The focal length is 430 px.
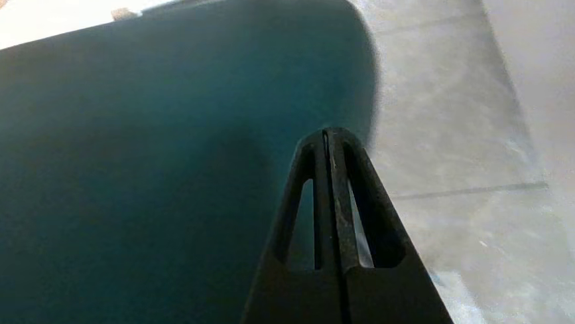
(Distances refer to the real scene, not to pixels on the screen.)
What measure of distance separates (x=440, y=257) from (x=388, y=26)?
0.800 m

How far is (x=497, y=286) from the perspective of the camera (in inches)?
28.06

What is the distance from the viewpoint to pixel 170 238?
0.631 ft

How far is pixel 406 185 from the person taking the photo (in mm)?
907

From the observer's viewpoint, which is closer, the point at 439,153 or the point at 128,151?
the point at 128,151

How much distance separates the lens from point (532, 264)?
717mm

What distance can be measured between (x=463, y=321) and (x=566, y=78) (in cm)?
40.5

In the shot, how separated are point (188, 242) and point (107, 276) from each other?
0.127 ft

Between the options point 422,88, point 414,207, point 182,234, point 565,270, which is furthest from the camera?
point 422,88

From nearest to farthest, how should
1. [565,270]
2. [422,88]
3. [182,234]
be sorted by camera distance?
1. [182,234]
2. [565,270]
3. [422,88]

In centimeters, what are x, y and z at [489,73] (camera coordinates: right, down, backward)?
(50.3, -22.1, -104.9)

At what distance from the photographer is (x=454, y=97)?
103.6 centimetres

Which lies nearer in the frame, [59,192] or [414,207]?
[59,192]

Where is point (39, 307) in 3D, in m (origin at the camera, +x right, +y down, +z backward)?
(-0.111, 0.065, -0.193)

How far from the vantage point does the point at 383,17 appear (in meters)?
1.359

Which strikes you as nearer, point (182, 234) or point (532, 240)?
point (182, 234)

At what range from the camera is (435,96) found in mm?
1057

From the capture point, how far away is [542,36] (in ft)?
2.021

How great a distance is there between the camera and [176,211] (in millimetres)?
200

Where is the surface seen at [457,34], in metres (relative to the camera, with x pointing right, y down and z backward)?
(0.479, -0.359, -1.188)

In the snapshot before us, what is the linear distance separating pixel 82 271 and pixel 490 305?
68.6cm

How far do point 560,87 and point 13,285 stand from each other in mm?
639

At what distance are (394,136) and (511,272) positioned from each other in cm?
40.4
